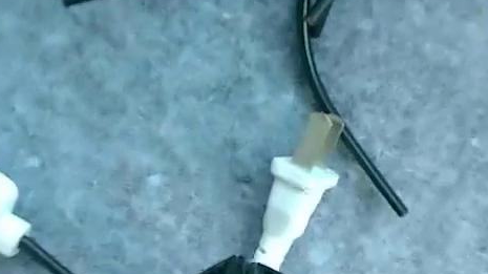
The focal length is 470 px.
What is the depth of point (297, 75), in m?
0.138
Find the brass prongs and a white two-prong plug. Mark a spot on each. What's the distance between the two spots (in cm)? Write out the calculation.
Brass prongs: pixel (318, 138), depth ≈ 12.9 cm
White two-prong plug: pixel (292, 198), depth ≈ 13.6 cm
Difference in the image plane ≈ 1.8 cm
Depth difference = 13.6 - 12.9 = 0.7 cm
Total distance = √(difference in the image plane² + depth difference²) = √(1.8² + 0.7²) = 1.9 cm
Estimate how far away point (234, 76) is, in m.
0.138
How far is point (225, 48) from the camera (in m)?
0.136
